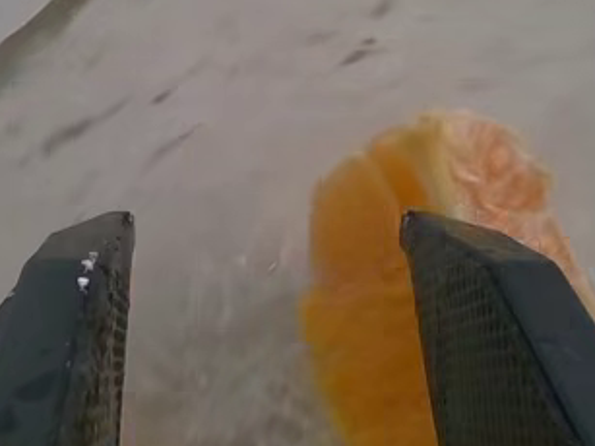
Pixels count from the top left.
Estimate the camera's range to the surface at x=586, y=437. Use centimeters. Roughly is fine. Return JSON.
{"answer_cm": 6}
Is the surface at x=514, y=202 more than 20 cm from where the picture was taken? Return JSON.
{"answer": false}
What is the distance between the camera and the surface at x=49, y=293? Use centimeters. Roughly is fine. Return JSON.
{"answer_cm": 7}
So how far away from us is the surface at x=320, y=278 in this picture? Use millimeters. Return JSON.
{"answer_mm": 137}
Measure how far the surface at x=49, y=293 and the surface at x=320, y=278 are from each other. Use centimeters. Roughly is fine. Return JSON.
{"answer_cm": 7}
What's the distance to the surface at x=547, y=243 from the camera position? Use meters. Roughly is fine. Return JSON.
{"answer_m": 0.13}
